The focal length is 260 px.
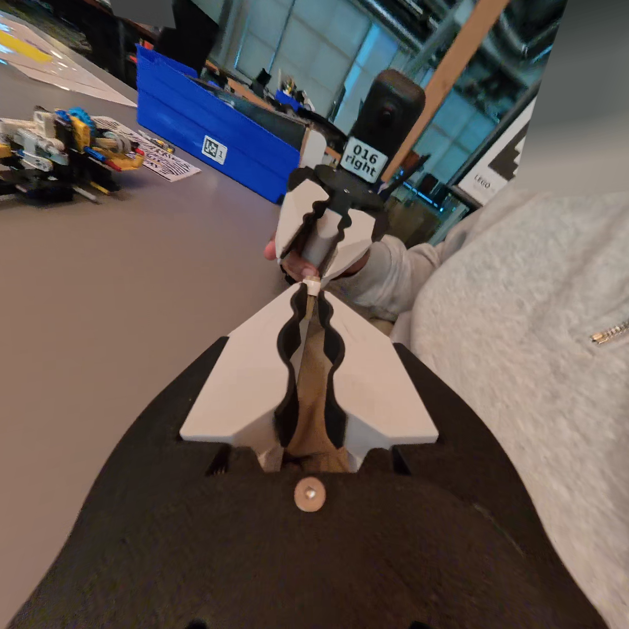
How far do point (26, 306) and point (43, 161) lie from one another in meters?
0.141

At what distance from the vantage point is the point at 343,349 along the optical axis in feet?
0.299

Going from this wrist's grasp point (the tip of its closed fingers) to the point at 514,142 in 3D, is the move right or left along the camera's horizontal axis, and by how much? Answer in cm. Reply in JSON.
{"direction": "right", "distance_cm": 46.7}

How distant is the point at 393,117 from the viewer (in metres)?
0.213

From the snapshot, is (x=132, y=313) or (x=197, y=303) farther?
(x=197, y=303)

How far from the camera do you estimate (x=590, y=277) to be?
0.586 feet

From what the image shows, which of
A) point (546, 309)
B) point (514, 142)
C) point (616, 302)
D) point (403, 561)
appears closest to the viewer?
point (403, 561)

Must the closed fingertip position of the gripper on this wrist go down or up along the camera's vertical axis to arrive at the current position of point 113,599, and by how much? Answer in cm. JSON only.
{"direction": "down", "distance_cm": 5.6}

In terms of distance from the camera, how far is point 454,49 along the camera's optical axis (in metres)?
2.136

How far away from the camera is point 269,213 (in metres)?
0.467

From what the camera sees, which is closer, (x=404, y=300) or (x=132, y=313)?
(x=132, y=313)

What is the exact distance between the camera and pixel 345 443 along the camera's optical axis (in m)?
0.076

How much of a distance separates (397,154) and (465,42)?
863 mm

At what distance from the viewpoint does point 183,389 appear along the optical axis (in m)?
0.076

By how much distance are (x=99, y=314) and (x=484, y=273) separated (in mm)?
306

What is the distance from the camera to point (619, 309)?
161 millimetres

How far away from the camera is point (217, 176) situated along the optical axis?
0.465 meters

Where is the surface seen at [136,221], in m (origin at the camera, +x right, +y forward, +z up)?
(-0.174, 0.258, 0.091)

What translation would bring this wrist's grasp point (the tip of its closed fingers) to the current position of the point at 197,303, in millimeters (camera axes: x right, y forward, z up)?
(-98, 68, -5)

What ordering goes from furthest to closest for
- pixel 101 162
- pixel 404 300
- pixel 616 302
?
1. pixel 404 300
2. pixel 101 162
3. pixel 616 302

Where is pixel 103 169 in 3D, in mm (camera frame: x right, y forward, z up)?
(-199, 250, 137)

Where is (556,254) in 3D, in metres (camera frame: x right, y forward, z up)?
(0.187, 0.204, 0.046)

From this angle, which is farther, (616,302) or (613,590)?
(616,302)

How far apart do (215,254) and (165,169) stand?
19.9cm

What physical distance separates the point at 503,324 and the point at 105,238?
330mm

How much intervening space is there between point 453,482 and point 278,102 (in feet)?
7.939

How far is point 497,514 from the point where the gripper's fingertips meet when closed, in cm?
12.0
